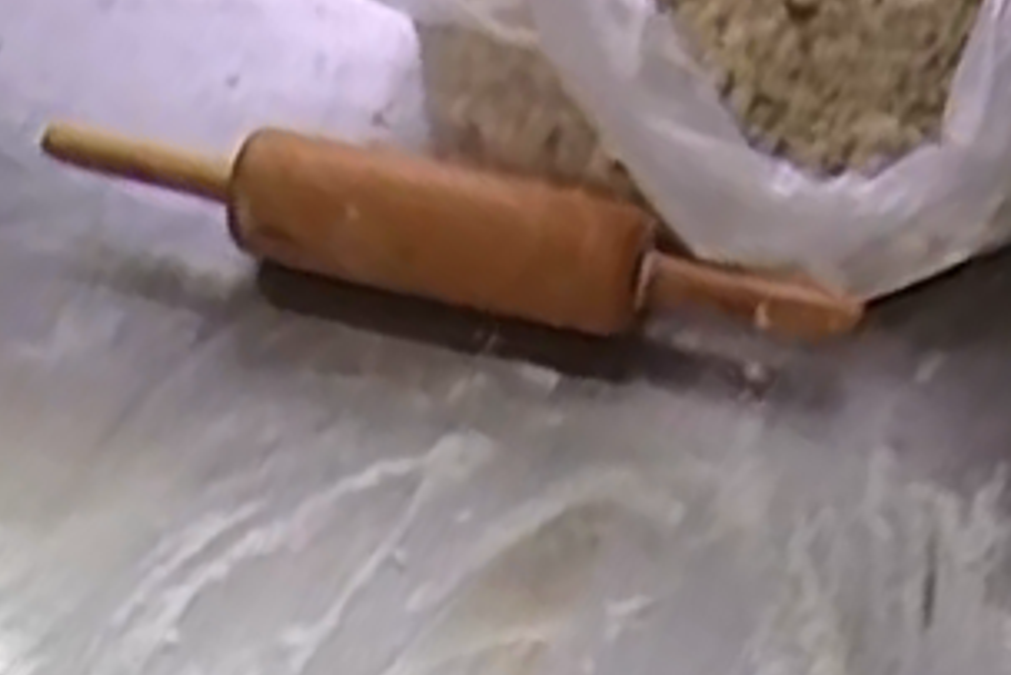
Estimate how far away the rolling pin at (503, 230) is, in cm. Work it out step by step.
Endpoints: (42, 150), (860, 319)
True size ≈ 34.2 cm
Size in pixels = √((860 − 42)² + (319 − 150)²) = 835 px
Focal length ≈ 1870 px
Distance = focal length × true size / size in pixels = 1870 × 34.2 / 835 = 76.6 cm
